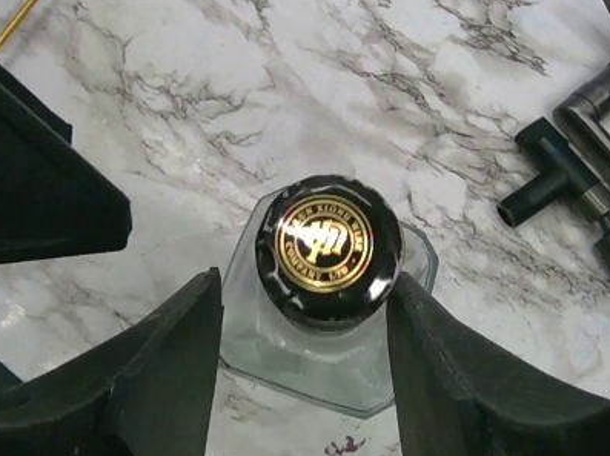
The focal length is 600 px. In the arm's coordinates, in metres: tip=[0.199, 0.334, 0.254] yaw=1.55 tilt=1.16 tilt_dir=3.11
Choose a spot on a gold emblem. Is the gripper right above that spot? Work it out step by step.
Gold emblem: at (331, 243)
Where the gripper would land: (303, 287)
Offset right in the picture: about 0.007 m
Offset up in the picture: about 0.002 m
Picture right, in the arm's axes = (cos(yaw), sin(yaw)) = (cos(1.55), sin(1.55)) = (0.021, 1.000)
Picture up, in the arm's axes = (-sin(yaw), cos(yaw)) = (-1.000, 0.021)
Move = offset right * picture right + offset up * picture up = 0.007 * (0.021, 1.000) + 0.002 * (-1.000, 0.021) = (-0.002, 0.007) m
Goal = tip + move = (0.199, 0.334) + (-0.002, 0.007) = (0.197, 0.341) m
Distance to move = sqrt((-0.002)^2 + 0.007^2) = 0.007 m
Lined up (within 0.02 m)? 0.007 < 0.02, so yes
